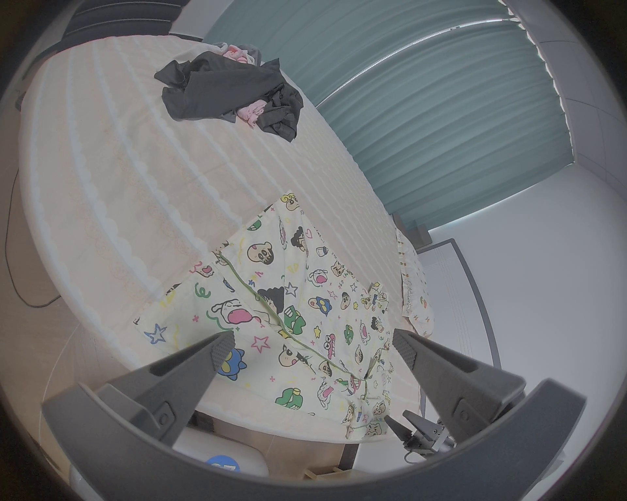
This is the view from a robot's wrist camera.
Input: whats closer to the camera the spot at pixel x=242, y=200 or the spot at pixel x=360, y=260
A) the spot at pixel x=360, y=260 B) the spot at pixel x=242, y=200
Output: B
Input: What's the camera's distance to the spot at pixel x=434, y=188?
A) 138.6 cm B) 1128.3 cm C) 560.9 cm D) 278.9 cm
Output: A
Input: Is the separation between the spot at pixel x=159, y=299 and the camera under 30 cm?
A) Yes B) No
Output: A
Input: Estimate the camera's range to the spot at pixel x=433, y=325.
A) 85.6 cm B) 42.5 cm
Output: A
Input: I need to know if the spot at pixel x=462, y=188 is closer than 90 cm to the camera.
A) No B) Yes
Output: A
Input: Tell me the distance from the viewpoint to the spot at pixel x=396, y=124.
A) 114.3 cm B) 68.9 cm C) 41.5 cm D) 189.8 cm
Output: A
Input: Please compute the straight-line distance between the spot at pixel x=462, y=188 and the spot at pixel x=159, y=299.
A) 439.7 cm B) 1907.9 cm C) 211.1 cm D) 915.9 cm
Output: C
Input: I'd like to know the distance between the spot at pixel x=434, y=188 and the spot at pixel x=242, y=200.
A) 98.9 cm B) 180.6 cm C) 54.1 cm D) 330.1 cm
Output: B
